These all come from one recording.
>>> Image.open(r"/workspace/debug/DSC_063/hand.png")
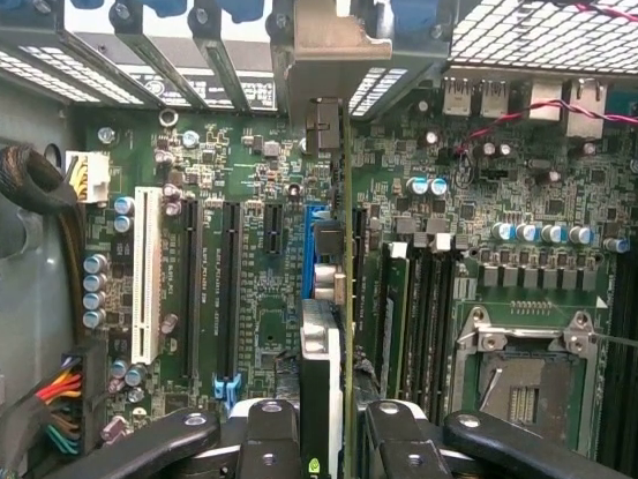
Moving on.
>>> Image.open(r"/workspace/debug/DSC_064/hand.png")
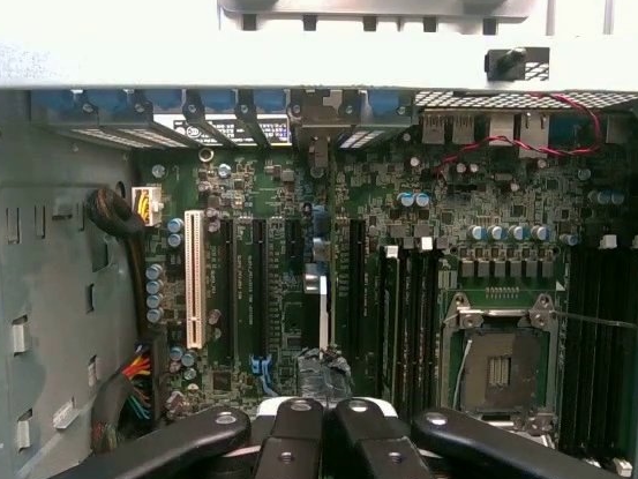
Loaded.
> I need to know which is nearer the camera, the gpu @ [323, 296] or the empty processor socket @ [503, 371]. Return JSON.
{"answer": "gpu"}
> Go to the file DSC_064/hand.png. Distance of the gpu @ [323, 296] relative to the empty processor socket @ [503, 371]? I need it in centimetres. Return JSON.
{"answer_cm": 15.8}
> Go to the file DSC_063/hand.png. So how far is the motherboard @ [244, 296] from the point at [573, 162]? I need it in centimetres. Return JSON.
{"answer_cm": 18.3}
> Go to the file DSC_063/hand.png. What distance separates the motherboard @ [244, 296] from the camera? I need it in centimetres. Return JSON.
{"answer_cm": 23.2}
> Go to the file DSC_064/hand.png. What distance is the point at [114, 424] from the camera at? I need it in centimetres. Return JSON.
{"answer_cm": 22.8}
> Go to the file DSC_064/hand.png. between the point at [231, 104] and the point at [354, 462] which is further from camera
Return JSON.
{"answer": "point at [231, 104]"}
